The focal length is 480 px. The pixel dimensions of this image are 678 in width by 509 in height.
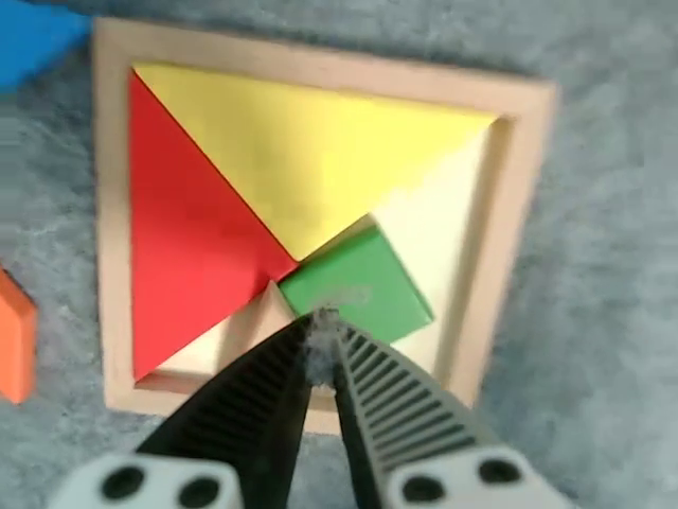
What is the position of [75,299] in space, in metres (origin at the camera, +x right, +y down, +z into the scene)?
(-0.087, 0.015, 0.160)

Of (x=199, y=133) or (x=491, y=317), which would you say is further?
(x=491, y=317)

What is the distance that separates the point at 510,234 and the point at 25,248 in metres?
0.152

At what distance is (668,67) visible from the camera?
0.448ft

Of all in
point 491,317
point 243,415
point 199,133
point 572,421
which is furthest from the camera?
point 572,421

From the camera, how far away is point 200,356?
0.164m

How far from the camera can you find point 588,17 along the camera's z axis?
0.435 feet

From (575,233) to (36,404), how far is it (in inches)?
7.69

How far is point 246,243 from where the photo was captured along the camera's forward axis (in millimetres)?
143

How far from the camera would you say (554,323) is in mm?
162

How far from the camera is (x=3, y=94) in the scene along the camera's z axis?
13.8cm

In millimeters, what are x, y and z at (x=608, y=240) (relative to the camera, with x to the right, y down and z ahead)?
(86, -5, 153)

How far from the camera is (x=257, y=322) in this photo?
15.2cm

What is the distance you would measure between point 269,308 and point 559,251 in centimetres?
9.4

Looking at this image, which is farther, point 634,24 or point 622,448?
point 622,448

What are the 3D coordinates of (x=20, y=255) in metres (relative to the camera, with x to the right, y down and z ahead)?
(-0.102, 0.000, 0.154)

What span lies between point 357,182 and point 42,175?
96mm

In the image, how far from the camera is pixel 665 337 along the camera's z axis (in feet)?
0.537

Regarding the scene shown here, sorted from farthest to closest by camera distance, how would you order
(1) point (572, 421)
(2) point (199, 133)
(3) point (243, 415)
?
(1) point (572, 421) > (2) point (199, 133) > (3) point (243, 415)

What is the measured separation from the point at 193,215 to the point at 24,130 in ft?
0.185

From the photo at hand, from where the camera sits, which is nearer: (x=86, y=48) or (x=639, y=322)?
(x=86, y=48)

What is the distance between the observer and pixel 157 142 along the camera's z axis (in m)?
0.133

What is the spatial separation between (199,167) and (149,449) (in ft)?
0.262
